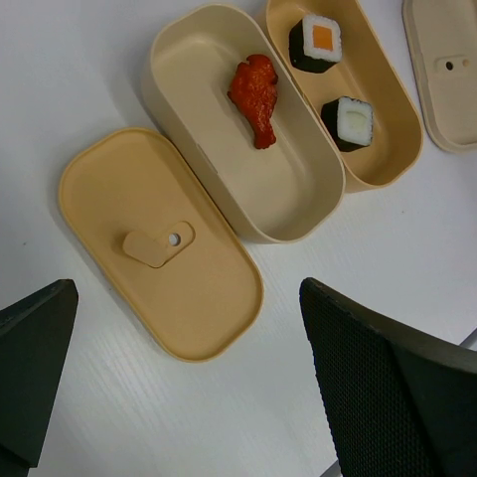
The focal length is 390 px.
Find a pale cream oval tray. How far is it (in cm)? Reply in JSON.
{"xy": [274, 194], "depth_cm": 33.9}
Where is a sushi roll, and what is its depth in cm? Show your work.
Pixel: (314, 39)
Edge pixels: (289, 44), (341, 44)
Size in the image = 341 - 289 = 52 px
Physical size: about 4.6 cm
Depth = focal length * physical size / size in the image = 390 * 4.6 / 52 = 34.5 cm
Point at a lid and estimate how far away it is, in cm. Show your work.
Pixel: (133, 201)
Edge pixels: (93, 146), (234, 340)
Size in the image = sqrt((234 - 93)^2 + (340 - 146)^2) = 240 px
Physical size: about 18.6 cm
Depth = focal length * physical size / size in the image = 390 * 18.6 / 240 = 30.2 cm
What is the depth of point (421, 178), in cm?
40.2
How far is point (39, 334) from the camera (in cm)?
11.4
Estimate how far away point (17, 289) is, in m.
0.270
